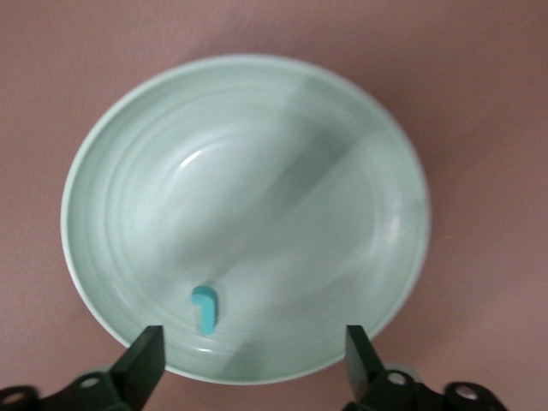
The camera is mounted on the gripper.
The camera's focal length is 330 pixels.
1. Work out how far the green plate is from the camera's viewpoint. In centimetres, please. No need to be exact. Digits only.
18
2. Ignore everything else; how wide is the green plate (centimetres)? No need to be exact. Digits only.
20
